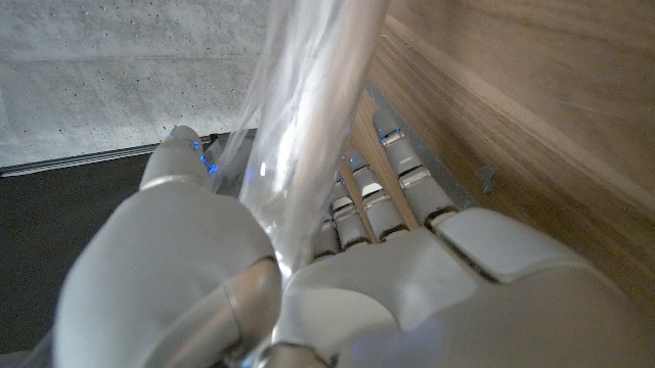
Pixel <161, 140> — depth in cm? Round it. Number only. 75
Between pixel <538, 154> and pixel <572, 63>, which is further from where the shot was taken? pixel <538, 154>
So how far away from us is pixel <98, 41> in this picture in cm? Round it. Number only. 55
